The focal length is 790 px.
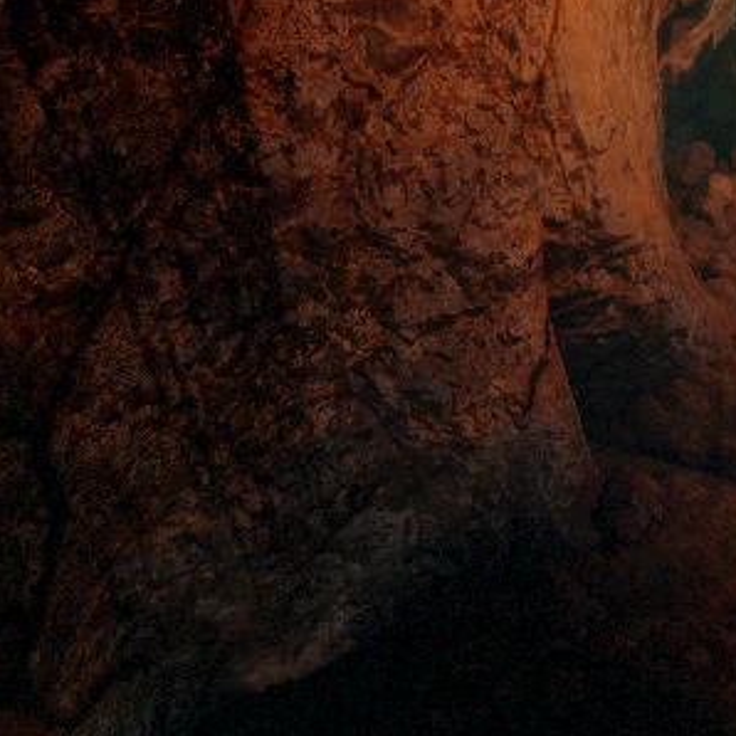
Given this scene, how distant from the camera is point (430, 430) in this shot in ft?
12.9

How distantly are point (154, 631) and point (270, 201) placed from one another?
74.1 inches

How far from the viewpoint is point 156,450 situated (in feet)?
9.54

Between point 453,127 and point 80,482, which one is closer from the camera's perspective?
point 80,482

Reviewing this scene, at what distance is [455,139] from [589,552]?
2281 mm

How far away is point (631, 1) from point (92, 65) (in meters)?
3.90

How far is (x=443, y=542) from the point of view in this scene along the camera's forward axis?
164 inches

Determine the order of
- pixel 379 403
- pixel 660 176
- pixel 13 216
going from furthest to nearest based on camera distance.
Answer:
1. pixel 660 176
2. pixel 379 403
3. pixel 13 216

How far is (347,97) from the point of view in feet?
10.0

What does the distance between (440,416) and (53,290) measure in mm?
2135

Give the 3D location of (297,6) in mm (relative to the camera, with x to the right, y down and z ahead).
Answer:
(-247, -1241, 2746)

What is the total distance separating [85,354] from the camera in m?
2.47

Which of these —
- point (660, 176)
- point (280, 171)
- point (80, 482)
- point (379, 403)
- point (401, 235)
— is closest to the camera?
point (80, 482)

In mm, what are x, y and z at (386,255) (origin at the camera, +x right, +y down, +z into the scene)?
(76, -489, 3497)

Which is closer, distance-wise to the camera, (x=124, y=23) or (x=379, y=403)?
(x=124, y=23)

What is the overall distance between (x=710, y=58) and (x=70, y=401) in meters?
6.51

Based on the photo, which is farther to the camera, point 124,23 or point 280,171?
point 280,171

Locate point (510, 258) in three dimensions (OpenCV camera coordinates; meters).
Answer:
(0.71, -0.54, 3.99)

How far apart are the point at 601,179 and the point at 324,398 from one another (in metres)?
2.08

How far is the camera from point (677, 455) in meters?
4.98

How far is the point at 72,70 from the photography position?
7.29ft

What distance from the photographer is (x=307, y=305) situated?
3268mm

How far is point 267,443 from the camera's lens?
337 cm
